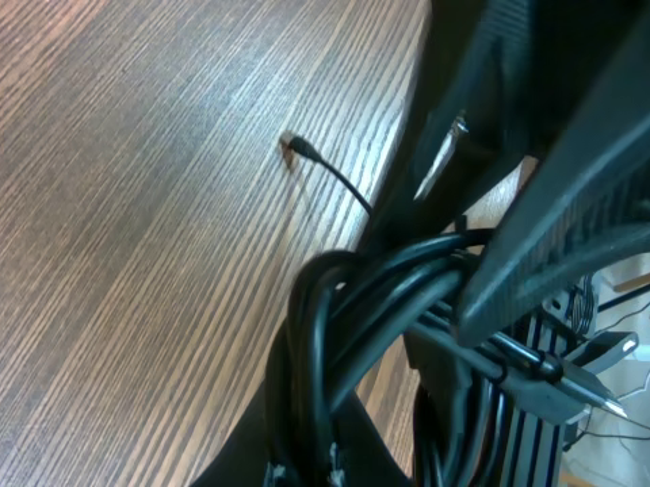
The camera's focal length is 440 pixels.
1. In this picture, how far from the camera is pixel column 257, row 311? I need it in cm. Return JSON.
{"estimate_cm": 24.7}
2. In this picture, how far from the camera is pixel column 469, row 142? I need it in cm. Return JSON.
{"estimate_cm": 13.1}
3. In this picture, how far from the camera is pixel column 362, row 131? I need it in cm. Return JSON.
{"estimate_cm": 31.0}
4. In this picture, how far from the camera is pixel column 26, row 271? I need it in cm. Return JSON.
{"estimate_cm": 19.4}
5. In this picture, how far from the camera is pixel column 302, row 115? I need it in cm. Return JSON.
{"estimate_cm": 28.6}
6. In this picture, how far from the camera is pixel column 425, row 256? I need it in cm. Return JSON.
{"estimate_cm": 9.1}
